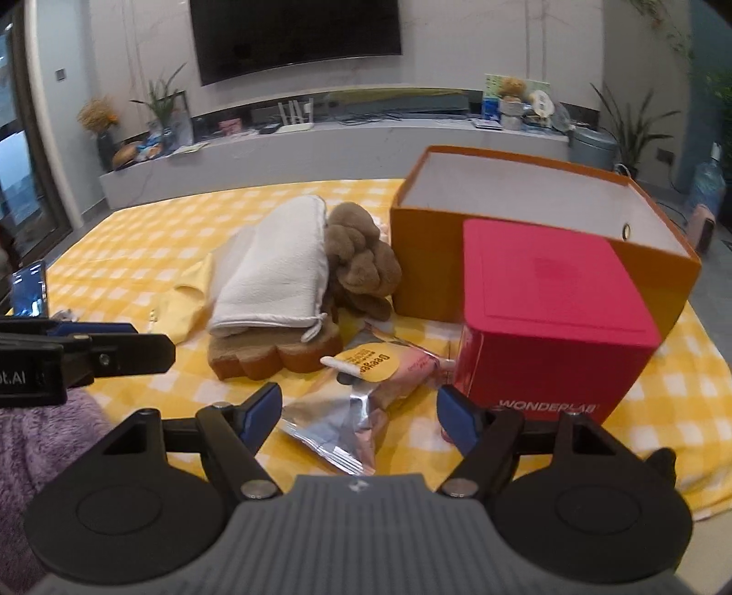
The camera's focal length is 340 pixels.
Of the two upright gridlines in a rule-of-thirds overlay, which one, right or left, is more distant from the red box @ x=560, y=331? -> left
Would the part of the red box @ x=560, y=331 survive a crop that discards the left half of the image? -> yes
